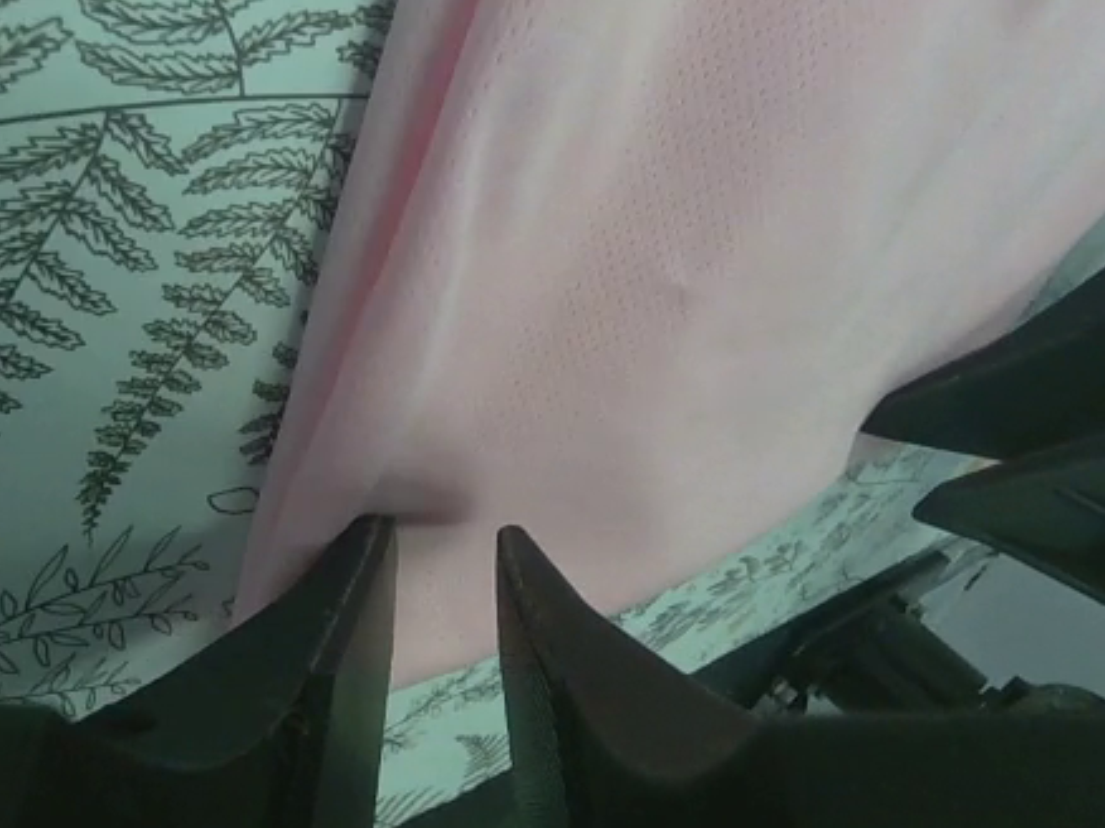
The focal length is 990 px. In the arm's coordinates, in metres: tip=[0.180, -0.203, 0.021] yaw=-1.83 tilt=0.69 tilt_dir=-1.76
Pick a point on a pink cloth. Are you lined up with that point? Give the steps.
Pink cloth: pixel (753, 94)
Where the gripper would land if lowered vertically: (419, 524)
Offset right in the image ≈ 0.057 m
Offset up in the image ≈ 0.052 m
Image right, in the arm's axes = (cos(yaw), sin(yaw)) = (cos(-1.83), sin(-1.83)) = (-0.256, -0.967)
Image up, in the arm's axes = (-sin(yaw), cos(yaw)) = (0.967, -0.256)
Move = offset right × image right + offset up × image up = 0.057 × (-0.256, -0.967) + 0.052 × (0.967, -0.256) = (0.036, -0.068) m
Target = tip + move = (0.180, -0.203) + (0.036, -0.068) = (0.216, -0.271) m
Length of the move = √(0.036² + (-0.068)²) = 0.077 m
Lined up (within 0.02 m)? 0.077 ≥ 0.02, so no
